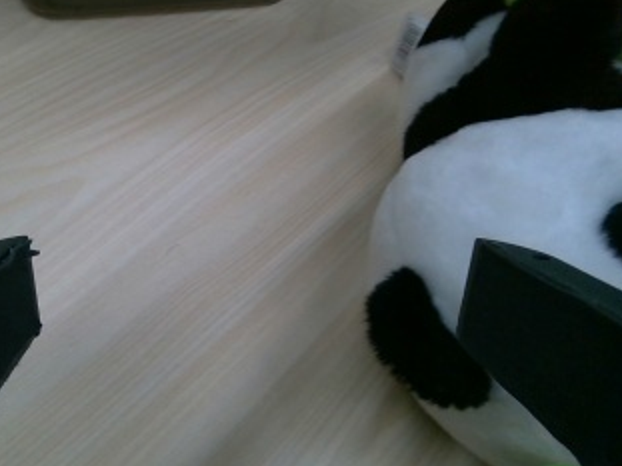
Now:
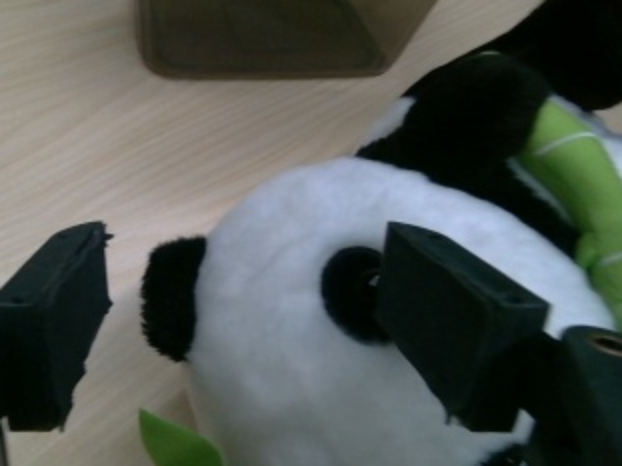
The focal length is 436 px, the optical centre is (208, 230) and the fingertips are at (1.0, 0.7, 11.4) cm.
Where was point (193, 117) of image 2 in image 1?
[78, 53]
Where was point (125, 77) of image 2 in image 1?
[4, 20]
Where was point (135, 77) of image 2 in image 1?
[15, 20]
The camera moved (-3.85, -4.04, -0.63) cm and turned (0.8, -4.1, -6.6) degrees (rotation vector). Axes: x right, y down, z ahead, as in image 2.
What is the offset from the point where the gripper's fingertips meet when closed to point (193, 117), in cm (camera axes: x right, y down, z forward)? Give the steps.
Same point in image 1: (78, 53)
Lens distortion: small
Without the rotation = (78, 53) rotated by (-0.8, 4.1, 6.6) degrees = (132, 51)
Parallax in y = 51 - 117 = -66 px
Pixels from centre = 51 - 230 = -179 px
Depth = (focal length × move down - pixels from centre × move ahead) / parallax = (436 × (-4.04) - (-179) × (-0.63)) / (-66) = (-1761.44 - 112.77) / (-66) = -1874.21 / (-66) = 28.4 cm
Right of the camera = (x - centre x) × depth / focal length = (193 - 208) × 28.4 / 436 = -1.0 cm
Down from the camera = (y - centre y) × depth / focal length = (117 - 230) × 28.4 / 436 = -7.4 cm
Offset = (right, down, depth) - fingertips = (-1.0, -7.4, 28.4) - (1.0, 0.7, 11.4) = (-2.0, -8.1, 17.0) cm
If I closed now, would that point be between the fingertips? no
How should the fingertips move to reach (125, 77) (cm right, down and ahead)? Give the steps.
Same point in image 1: (4, 20)
Lens distortion: small
Without the rotation = (4, 20) rotated by (-0.8, 4.1, 6.6) degrees = (66, 14)
Parallax in y = 14 - 77 = -63 px
Pixels from centre = 14 - 230 = -216 px
Depth = (focal length × move down - pixels from centre × move ahead) / parallax = (436 × (-4.04) - (-216) × (-0.63)) / (-63) = (-1761.44 - 136.08) / (-63) = -1897.52 / (-63) = 30.1 cm
Right of the camera = (x - centre x) × depth / focal length = (125 - 208) × 30.1 / 436 = -5.7 cm
Down from the camera = (y - centre y) × depth / focal length = (77 - 230) × 30.1 / 436 = -10.6 cm
Offset = (right, down, depth) - fingertips = (-5.7, -10.6, 30.1) - (1.0, 0.7, 11.4) = (-6.7, -11.3, 18.7) cm
If I closed now, would that point be between the fingertips? no
